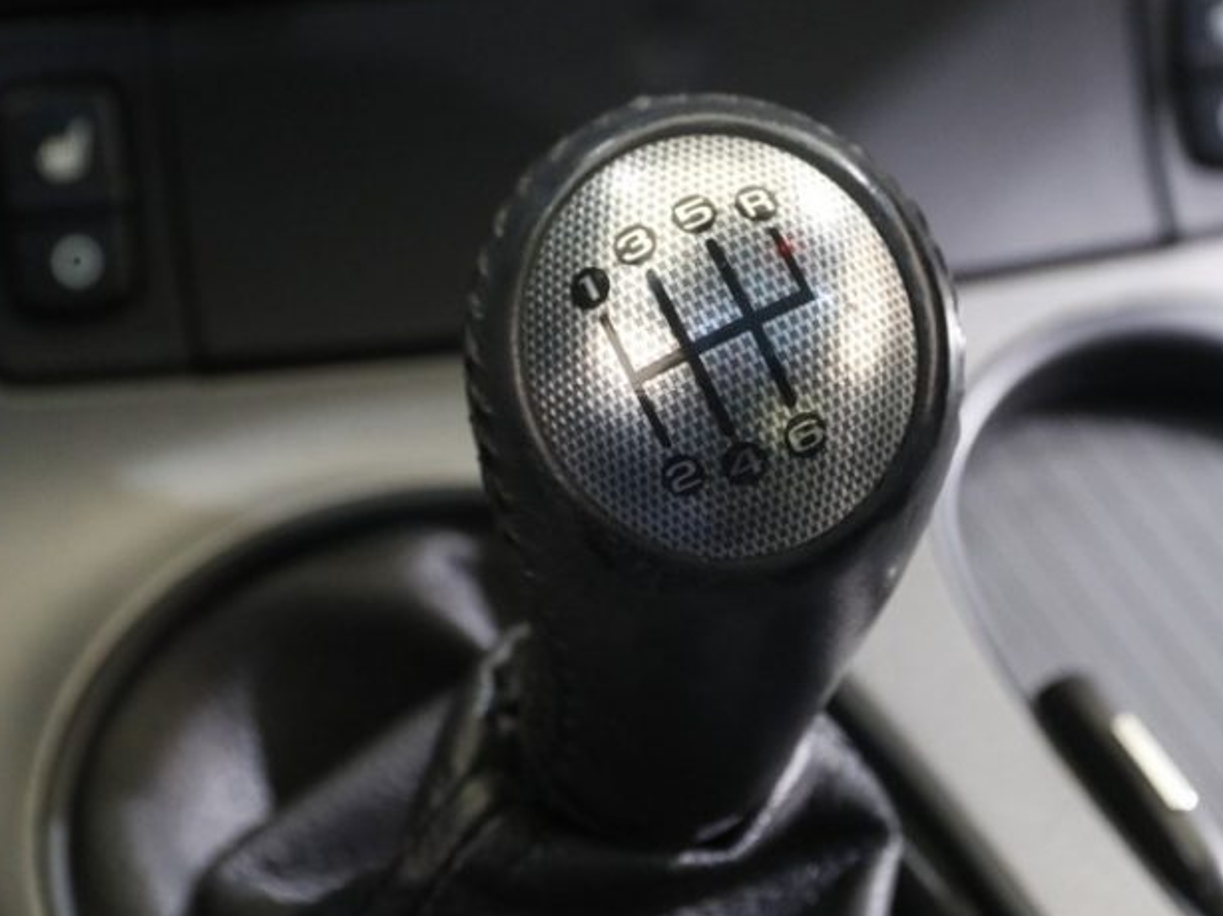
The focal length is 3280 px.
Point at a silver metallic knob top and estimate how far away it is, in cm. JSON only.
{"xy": [716, 347], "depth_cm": 34.6}
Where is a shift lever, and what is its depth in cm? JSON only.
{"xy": [640, 664], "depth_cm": 37.1}
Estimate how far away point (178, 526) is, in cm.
50.1
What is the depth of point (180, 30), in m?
0.516
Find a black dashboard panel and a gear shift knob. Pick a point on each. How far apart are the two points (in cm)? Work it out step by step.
Black dashboard panel: at (562, 10), depth: about 52.4 cm
Gear shift knob: at (706, 445), depth: about 34.7 cm
Gap in the image plane: about 7.2 cm
Depth gap = 52.4 - 34.7 = 17.7 cm
Distance = sqrt(gap in the image plane^2 + depth gap^2) = sqrt(7.2^2 + 17.7^2) = 19.1 cm
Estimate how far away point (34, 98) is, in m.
0.510
